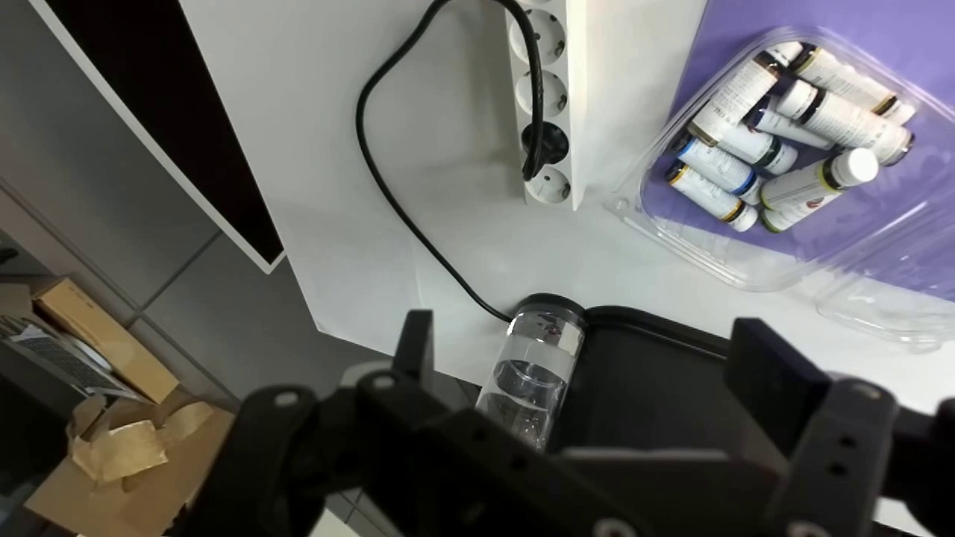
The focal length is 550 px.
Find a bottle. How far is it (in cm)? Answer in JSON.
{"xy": [821, 110], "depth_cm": 34.2}
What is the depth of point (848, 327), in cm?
51.0
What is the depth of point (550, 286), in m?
0.63
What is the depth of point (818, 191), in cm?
37.3
